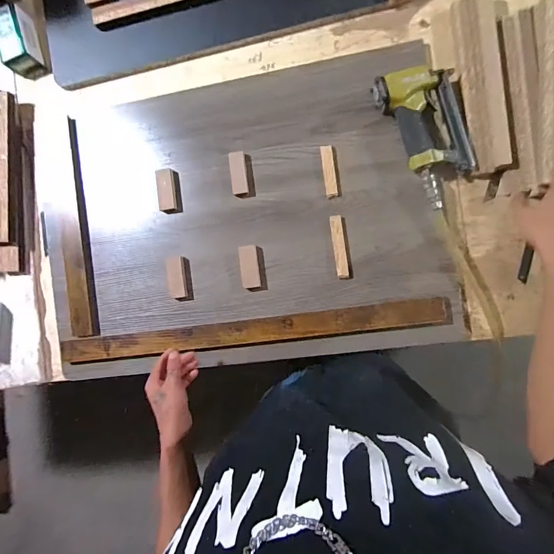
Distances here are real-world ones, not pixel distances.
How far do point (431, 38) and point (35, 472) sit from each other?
213.4 cm

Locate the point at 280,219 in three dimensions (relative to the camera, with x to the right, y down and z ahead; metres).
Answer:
(0.007, -0.111, 0.709)

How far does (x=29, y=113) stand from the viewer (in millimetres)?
787

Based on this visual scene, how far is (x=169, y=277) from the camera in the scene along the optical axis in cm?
72.5

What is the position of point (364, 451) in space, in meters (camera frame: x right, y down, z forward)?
(0.073, 0.145, 0.306)

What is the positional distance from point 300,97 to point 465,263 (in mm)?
437

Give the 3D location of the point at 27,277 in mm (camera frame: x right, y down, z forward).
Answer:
(-526, 2, 777)

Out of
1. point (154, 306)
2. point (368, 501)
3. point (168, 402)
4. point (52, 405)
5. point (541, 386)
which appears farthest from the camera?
point (52, 405)

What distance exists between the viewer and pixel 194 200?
0.719 m

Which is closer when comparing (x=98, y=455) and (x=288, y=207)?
(x=288, y=207)

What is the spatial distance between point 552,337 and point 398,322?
10.13 inches

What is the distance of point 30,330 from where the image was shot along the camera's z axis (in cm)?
78.7

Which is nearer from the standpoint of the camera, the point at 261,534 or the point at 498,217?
the point at 261,534

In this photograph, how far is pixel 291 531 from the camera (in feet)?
0.809

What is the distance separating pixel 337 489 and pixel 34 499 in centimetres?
197.2

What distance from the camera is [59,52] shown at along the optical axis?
2.458 feet

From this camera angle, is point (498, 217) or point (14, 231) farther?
point (14, 231)

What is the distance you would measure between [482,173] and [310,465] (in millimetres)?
594

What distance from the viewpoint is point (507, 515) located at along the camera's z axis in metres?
0.230

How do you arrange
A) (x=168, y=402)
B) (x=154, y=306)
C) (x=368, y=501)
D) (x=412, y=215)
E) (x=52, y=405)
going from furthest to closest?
1. (x=52, y=405)
2. (x=154, y=306)
3. (x=412, y=215)
4. (x=168, y=402)
5. (x=368, y=501)

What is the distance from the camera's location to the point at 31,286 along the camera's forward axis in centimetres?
78.4

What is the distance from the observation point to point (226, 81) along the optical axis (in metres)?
0.734

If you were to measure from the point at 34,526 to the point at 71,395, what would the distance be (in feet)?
1.866
